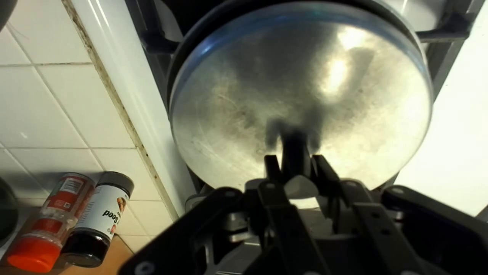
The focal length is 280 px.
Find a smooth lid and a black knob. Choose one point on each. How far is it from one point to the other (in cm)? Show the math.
Smooth lid: at (232, 99), depth ≈ 14.8 cm
Black knob: at (296, 148), depth ≈ 15.7 cm
Offset across the image ≈ 4.4 cm
Depth offset = 15.7 − 14.8 = 0.9 cm
Straight-line distance = √(offset across the image² + depth offset²) = √(4.4² + 0.9²) = 4.5 cm
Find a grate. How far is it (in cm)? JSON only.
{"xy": [158, 43], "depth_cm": 22.7}
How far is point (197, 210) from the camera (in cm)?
10.7
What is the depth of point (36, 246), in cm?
31.0
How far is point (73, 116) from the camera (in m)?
0.310
